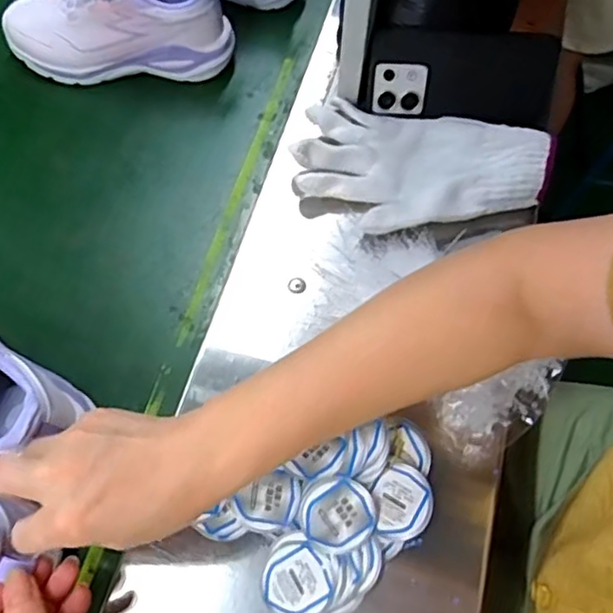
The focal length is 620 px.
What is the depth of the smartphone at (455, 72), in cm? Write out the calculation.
Edge pixels: (367, 62), (553, 82)
Actual span across the line of sight ≈ 16.4 cm
Apparent span = √((553 - 367)² + (82 - 62)²) = 187 px
Distance from the camera = focal length · actual span / apparent span = 620 · 16.4 / 187 = 54.4 cm
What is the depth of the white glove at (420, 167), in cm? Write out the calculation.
Edge pixels: (290, 149), (540, 190)
Actual span across the line of sight ≈ 21.6 cm
Apparent span = √((540 - 290)² + (190 - 149)²) = 253 px
Distance from the camera = focal length · actual span / apparent span = 620 · 21.6 / 253 = 52.9 cm
